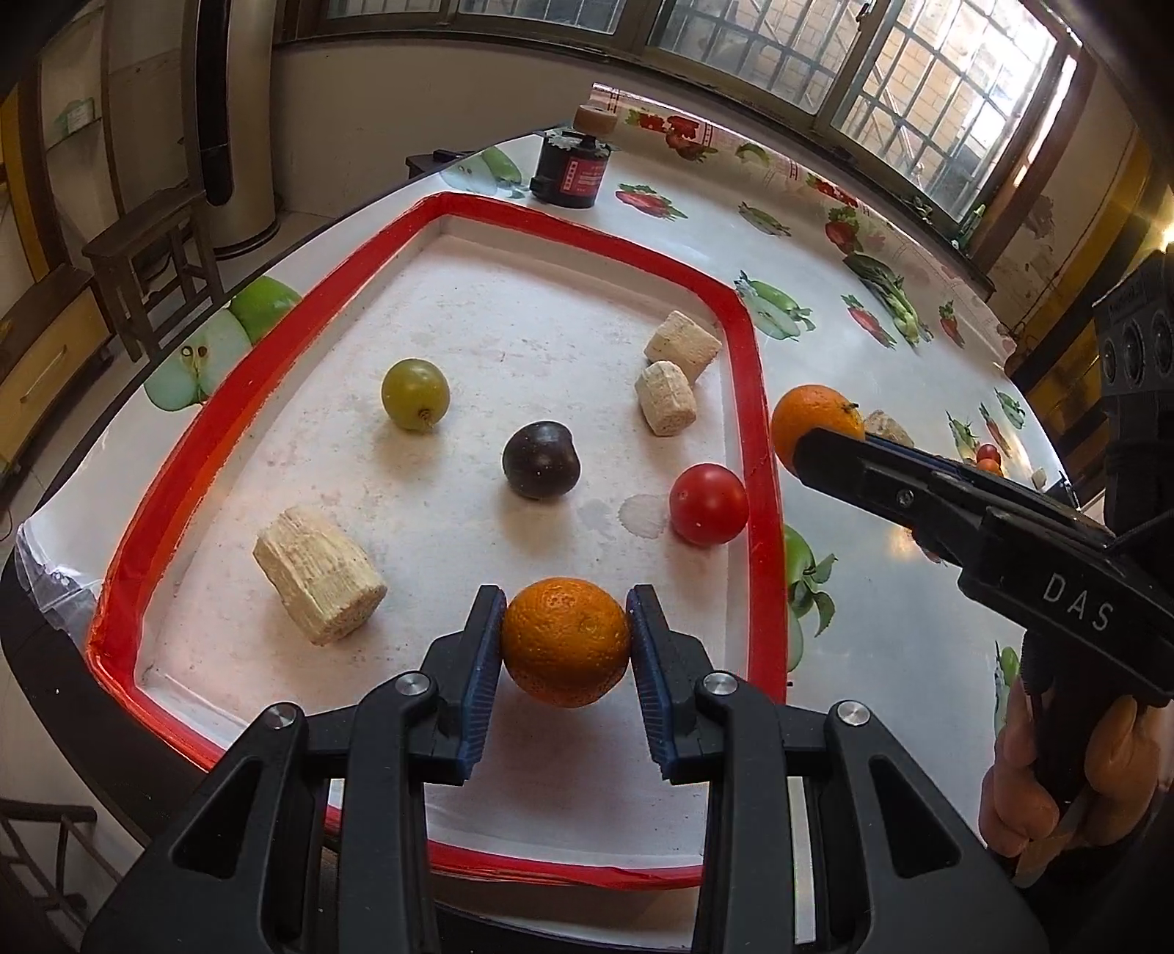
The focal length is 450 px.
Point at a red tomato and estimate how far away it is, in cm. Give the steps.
Location: (706, 498)
Edge pixels: (699, 463), (716, 544)
Size in the image = sqrt((716 - 699)^2 + (544 - 463)^2) = 83 px
True size ≈ 3.1 cm
Distance from the camera = focal length * true size / size in the image = 450 * 3.1 / 83 = 16.8 cm
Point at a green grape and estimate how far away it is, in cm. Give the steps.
Location: (413, 392)
Edge pixels: (390, 418), (439, 370)
Size in the image = sqrt((439 - 390)^2 + (418 - 370)^2) = 69 px
True size ≈ 2.5 cm
Distance from the camera = focal length * true size / size in the image = 450 * 2.5 / 69 = 16.3 cm
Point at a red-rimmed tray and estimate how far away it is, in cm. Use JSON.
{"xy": [246, 405], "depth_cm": 13.4}
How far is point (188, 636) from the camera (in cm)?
10.1
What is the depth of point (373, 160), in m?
1.297
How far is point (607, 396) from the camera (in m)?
0.208
